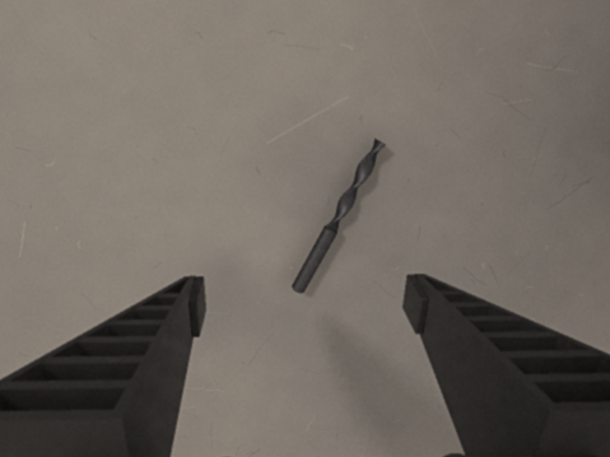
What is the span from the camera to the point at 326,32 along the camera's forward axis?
15.7cm

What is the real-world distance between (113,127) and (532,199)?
6.80 inches

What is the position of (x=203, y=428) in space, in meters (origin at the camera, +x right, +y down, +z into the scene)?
(-0.054, 0.105, 0.225)

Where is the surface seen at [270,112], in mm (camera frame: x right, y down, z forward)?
(-13, -44, 166)

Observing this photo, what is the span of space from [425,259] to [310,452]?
12.7 centimetres

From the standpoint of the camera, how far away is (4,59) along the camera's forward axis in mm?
151

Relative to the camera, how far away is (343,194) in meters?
0.18

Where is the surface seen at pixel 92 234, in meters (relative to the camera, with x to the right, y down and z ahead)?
(-0.090, 0.003, 0.179)

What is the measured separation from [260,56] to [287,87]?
0.047ft

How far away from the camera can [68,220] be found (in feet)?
0.58

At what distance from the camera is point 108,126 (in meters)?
0.16

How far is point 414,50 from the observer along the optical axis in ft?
0.53

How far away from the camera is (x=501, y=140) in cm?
17.8

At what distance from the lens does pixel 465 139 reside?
176mm

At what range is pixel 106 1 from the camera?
14.7cm
